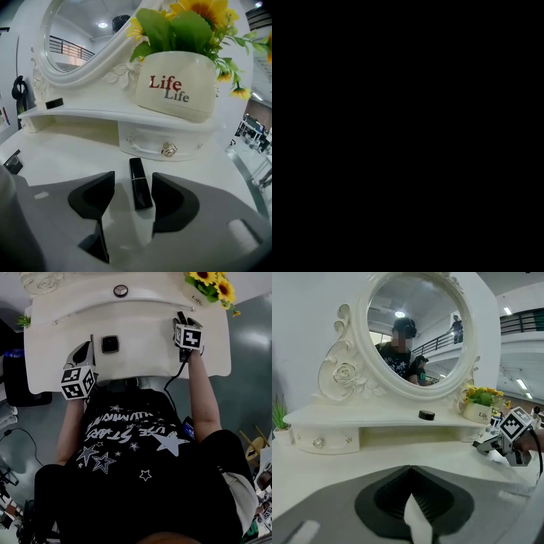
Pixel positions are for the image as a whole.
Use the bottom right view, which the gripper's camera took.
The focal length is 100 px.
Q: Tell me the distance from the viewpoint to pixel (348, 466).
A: The camera is 16.5 cm from pixel (348, 466).
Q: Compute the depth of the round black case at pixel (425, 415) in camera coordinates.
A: The camera is 27.7 cm from the round black case at pixel (425, 415).
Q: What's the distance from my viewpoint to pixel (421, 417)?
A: Roughly 28.3 cm.
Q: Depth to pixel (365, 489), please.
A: The depth is 5.2 cm.
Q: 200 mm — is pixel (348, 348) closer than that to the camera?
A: Nope
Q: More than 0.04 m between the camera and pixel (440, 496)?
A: Yep
